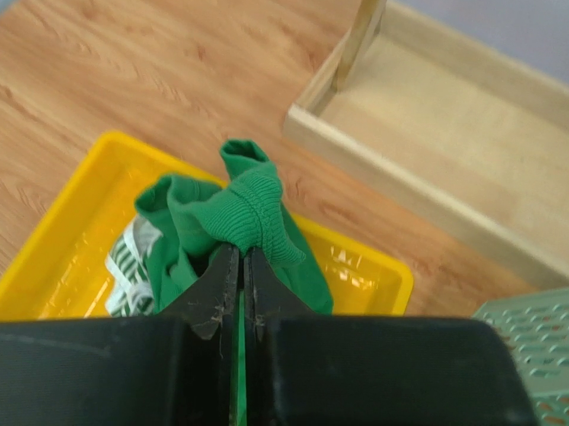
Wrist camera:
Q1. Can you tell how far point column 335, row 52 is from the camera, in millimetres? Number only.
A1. 494

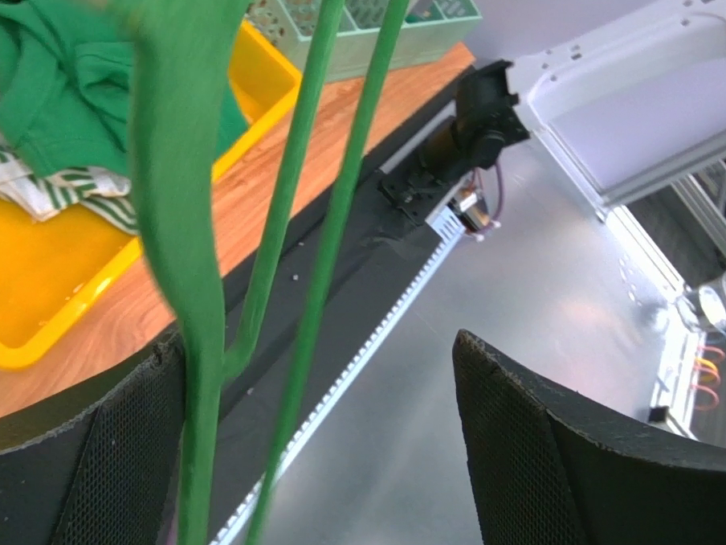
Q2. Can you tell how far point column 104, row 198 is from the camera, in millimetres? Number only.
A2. 407

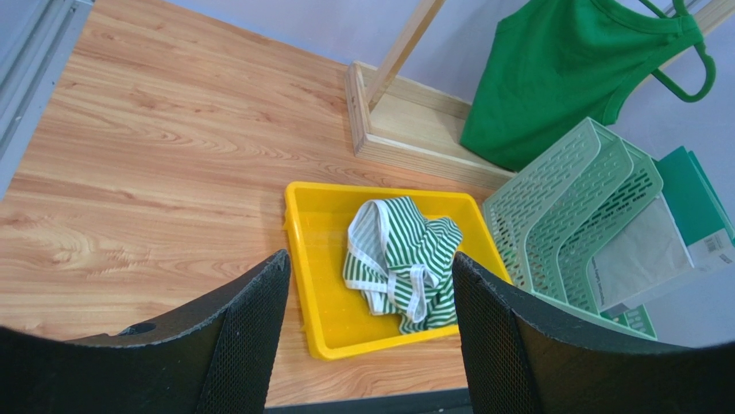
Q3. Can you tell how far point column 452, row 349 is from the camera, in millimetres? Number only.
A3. 583

